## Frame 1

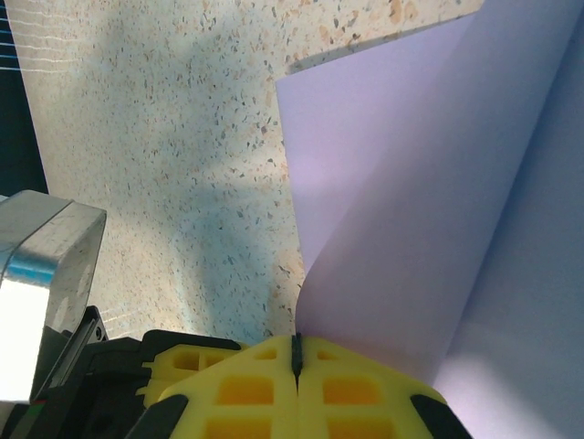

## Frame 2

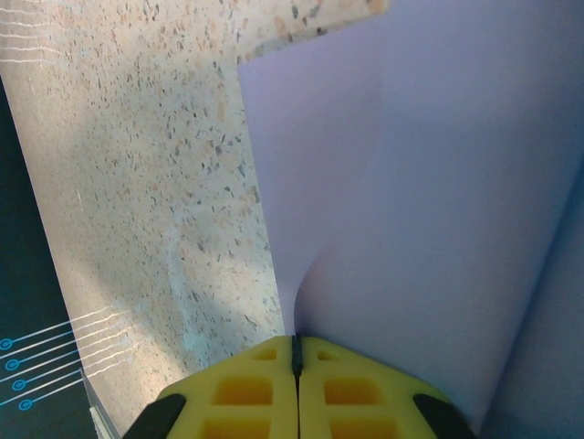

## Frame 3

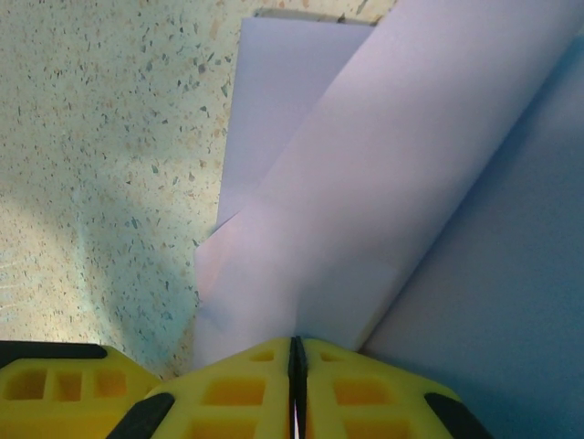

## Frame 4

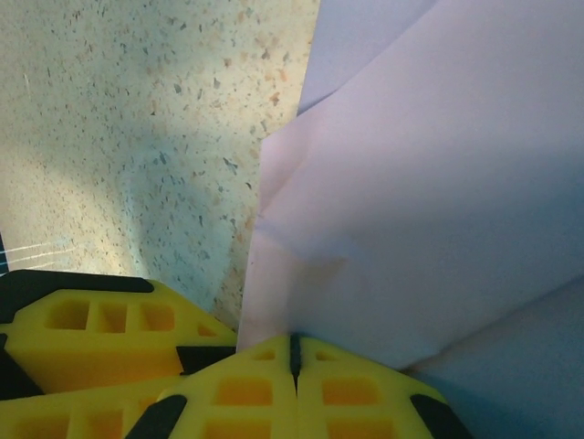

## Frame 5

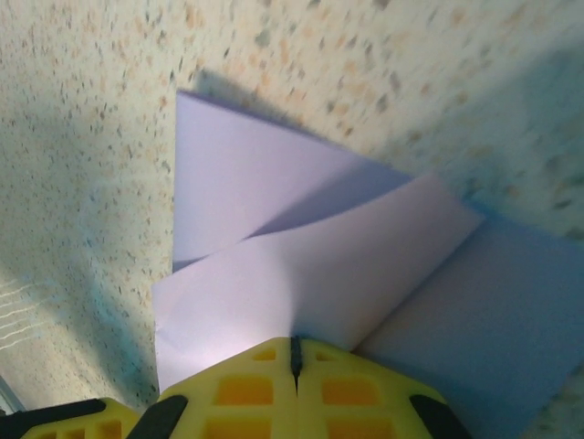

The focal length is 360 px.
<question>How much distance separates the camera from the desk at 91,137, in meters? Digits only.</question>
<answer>0.140</answer>
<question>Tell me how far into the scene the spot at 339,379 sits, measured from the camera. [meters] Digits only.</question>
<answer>0.070</answer>
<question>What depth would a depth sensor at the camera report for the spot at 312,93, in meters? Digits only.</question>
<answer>0.073</answer>
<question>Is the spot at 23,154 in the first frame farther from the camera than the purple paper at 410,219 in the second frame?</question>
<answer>yes</answer>
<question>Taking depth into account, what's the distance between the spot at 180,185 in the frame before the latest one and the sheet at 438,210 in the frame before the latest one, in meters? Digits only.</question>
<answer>0.090</answer>
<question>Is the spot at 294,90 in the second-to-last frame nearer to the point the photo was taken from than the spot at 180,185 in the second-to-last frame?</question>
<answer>yes</answer>
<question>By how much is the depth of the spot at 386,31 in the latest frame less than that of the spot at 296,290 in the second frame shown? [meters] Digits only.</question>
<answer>0.031</answer>
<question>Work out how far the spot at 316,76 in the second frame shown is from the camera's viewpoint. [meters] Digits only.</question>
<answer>0.070</answer>
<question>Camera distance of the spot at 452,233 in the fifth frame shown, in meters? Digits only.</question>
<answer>0.060</answer>
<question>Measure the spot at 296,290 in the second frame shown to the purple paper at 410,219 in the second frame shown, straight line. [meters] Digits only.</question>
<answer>0.040</answer>
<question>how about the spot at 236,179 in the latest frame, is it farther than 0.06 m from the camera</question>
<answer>yes</answer>
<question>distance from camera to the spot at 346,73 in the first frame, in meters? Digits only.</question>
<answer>0.102</answer>
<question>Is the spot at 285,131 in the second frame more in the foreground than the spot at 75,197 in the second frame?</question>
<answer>yes</answer>
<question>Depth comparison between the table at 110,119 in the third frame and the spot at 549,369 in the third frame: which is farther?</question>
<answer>table at 110,119 in the third frame</answer>
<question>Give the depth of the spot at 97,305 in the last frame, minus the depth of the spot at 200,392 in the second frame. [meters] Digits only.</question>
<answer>0.120</answer>
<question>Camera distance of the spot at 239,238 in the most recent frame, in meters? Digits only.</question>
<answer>0.095</answer>
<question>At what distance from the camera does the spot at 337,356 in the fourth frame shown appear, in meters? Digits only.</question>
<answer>0.078</answer>
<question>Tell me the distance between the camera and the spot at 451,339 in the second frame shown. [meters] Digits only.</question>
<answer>0.061</answer>
